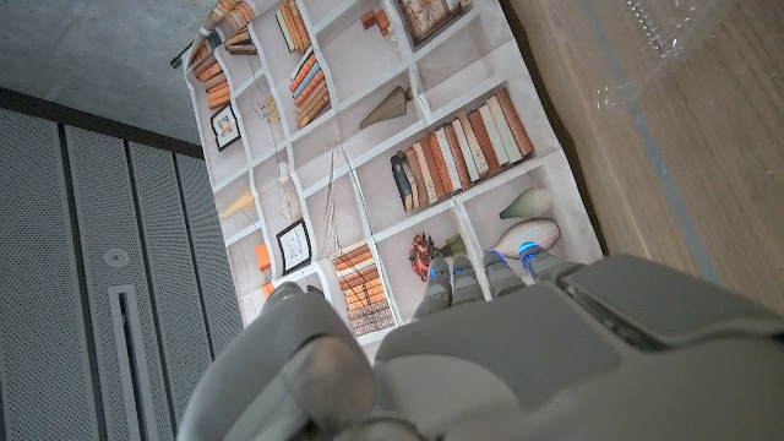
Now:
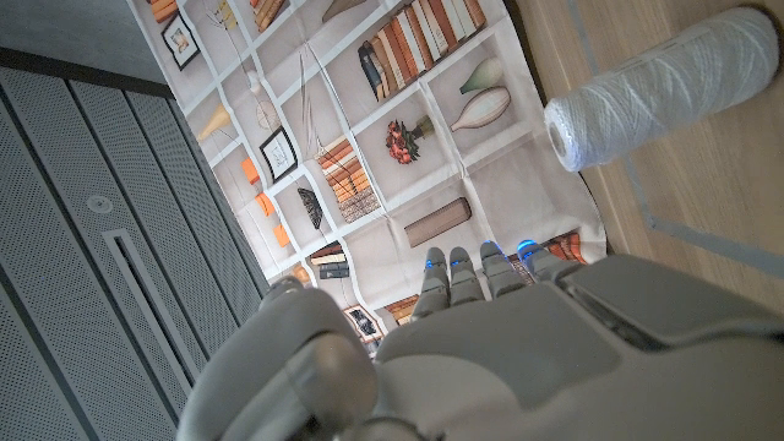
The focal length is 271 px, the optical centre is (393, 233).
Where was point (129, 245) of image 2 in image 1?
[131, 303]
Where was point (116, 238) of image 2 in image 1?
[121, 294]
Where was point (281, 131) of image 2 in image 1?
[300, 223]
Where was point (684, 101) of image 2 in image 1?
out of view
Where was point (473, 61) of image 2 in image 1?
[517, 188]
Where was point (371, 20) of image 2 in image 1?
[409, 132]
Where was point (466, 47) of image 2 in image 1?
[509, 173]
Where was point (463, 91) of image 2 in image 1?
[503, 216]
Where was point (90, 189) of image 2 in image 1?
[112, 242]
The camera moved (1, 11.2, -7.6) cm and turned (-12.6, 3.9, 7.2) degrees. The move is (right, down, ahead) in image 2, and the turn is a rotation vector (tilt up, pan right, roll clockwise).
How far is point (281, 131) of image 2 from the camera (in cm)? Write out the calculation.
Same point in image 1: (300, 223)
Lens distortion: small, but non-square pixels can throw off triangulation
Depth by eye ≈ 72.0 cm
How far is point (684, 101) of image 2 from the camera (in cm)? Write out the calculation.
Same point in image 1: out of view, so can't triangulate
Depth by eye ≈ 15.5 cm
